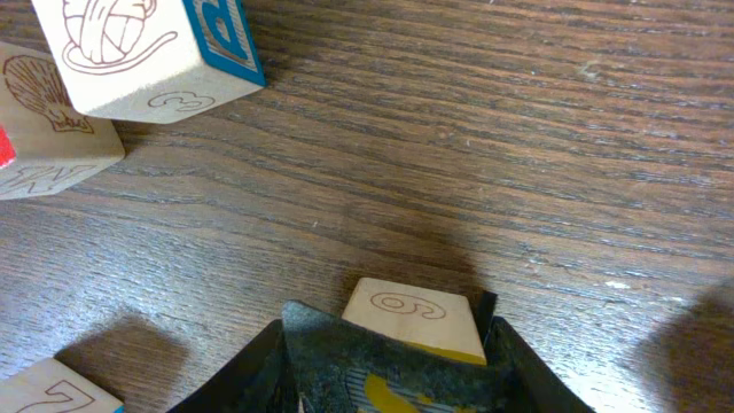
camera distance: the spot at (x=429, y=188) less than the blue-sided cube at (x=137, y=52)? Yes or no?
no
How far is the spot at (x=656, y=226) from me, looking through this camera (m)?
0.093 metres
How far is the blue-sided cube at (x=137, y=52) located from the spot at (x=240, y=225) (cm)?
5.2 centimetres
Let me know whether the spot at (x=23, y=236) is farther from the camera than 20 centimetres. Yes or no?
no
